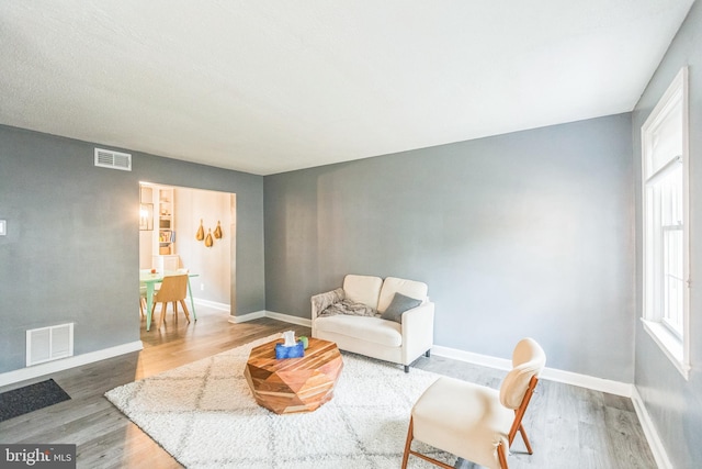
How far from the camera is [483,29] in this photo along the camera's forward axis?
1.69 m

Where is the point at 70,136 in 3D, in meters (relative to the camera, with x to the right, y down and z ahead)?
(-3.10, -1.08, 3.50)

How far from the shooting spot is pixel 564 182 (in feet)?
10.2

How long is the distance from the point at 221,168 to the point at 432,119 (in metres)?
3.54

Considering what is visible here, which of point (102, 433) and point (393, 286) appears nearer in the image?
point (102, 433)

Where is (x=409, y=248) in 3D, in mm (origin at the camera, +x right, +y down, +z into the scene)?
(758, 184, 4082)

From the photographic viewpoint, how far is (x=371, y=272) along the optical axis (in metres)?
4.42

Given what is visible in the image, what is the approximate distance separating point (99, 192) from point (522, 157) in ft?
15.9

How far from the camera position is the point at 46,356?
333cm

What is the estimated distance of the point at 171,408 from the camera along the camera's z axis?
2.58m

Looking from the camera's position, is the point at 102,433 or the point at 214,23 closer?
the point at 214,23

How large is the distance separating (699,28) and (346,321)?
3.38 meters

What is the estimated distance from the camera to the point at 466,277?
3.65 metres

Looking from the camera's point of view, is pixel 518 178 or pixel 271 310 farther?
pixel 271 310

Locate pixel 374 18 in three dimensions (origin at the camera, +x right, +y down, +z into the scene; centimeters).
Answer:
(12, -109, 160)

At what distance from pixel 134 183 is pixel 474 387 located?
443 centimetres

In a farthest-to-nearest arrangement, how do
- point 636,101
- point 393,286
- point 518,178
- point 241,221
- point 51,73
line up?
point 241,221 > point 393,286 > point 518,178 > point 636,101 > point 51,73

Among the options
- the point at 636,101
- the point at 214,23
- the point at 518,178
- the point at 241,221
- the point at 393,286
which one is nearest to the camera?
the point at 214,23

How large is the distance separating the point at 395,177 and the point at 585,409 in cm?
304

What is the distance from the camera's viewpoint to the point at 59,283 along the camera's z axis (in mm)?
3471

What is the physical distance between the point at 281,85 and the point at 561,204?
282 cm

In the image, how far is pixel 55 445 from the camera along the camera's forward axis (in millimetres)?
2146

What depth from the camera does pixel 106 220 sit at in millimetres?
3832
